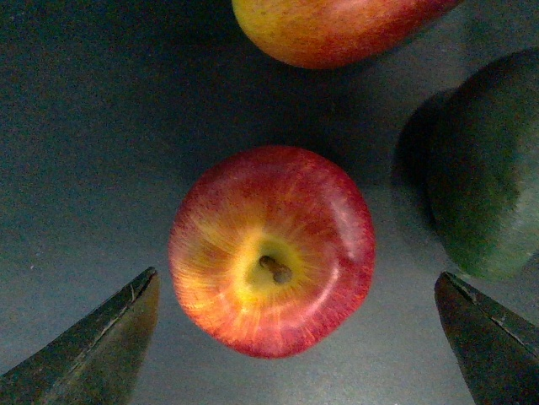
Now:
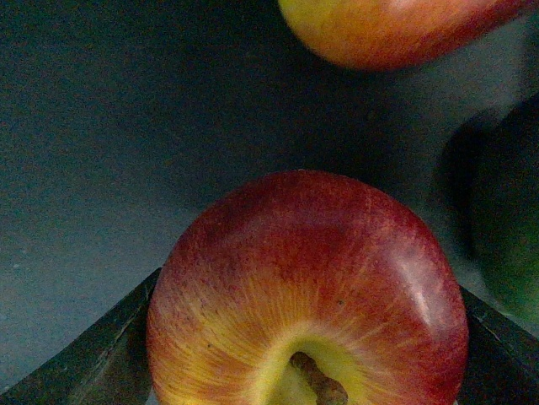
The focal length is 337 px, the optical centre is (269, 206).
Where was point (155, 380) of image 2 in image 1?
on the gripper
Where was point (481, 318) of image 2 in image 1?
on the gripper
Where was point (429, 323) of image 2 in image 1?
moved
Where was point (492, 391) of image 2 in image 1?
on the gripper
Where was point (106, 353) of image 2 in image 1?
on the gripper
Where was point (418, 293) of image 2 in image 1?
moved
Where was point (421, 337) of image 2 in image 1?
moved
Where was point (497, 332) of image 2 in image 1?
on the gripper
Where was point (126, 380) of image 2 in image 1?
on the gripper
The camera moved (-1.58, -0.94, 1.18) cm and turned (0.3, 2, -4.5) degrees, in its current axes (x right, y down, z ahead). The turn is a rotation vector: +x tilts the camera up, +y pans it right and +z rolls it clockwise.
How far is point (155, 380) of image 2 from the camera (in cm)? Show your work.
Same point in image 1: it moves with the camera, so can't triangulate
Depth by eye ≈ 7.2 cm
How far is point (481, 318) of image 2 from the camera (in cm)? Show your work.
Same point in image 1: it moves with the camera, so can't triangulate
Depth by eye ≈ 7.6 cm
